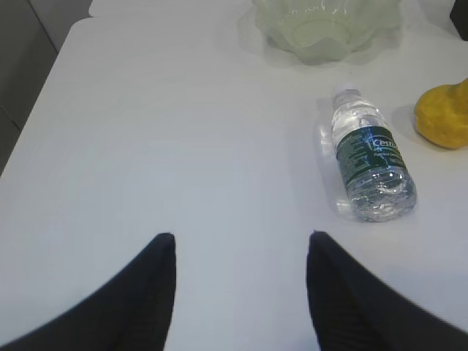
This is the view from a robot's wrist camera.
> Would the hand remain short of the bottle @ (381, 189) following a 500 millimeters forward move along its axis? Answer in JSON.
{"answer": false}
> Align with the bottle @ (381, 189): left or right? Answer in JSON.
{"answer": "right"}
